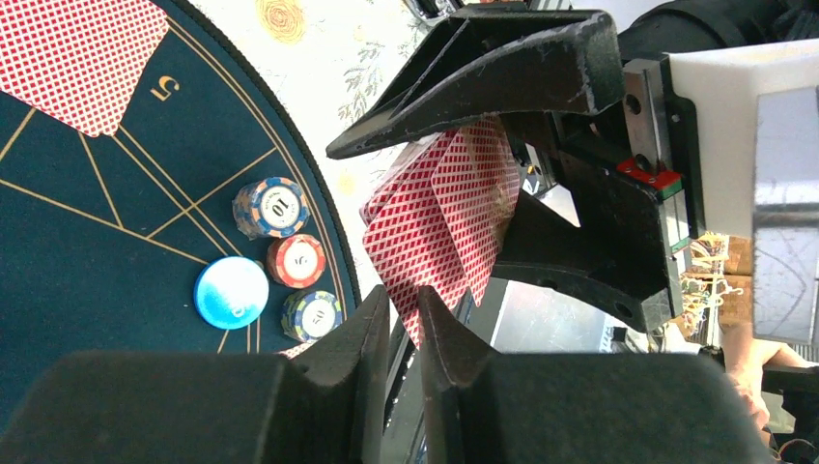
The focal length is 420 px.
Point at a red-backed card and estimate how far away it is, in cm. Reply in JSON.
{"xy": [77, 43], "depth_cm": 22.9}
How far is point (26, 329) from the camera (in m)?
0.213
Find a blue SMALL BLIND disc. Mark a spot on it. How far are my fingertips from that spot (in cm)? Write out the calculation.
Where the fingertips would meet: at (405, 289), depth ~ 14.9 cm
Blue SMALL BLIND disc: at (231, 289), depth ~ 28.2 cm
Ahead = object depth - fingertip depth = 28.2 - 14.9 = 13.3 cm
Right of the fingertips ~ -12.1 cm
Down from the fingertips ~ 1.7 cm
Distance = sqrt(ahead**2 + right**2 + down**2) = sqrt(13.3**2 + (-12.1)**2 + 1.7**2) = 18.1 cm
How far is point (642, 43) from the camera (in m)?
0.137
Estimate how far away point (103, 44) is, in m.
0.237
